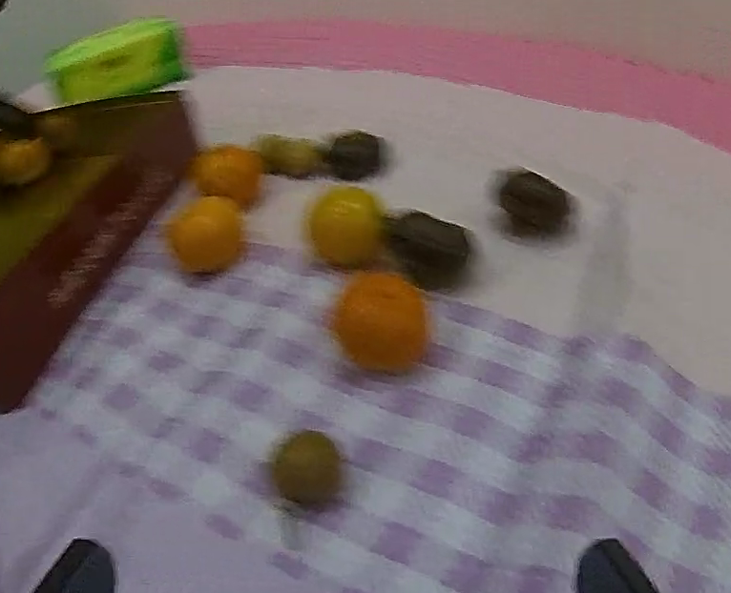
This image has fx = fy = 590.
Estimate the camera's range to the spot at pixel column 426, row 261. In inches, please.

I'd say 9.8 in.

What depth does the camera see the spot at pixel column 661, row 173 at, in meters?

It's 0.335 m away.

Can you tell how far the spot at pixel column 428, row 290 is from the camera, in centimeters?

Close to 26.3 cm.

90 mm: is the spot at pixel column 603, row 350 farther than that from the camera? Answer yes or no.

Yes.

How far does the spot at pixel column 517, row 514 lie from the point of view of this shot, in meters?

Approximately 0.174 m.

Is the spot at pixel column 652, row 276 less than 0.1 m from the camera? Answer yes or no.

No.

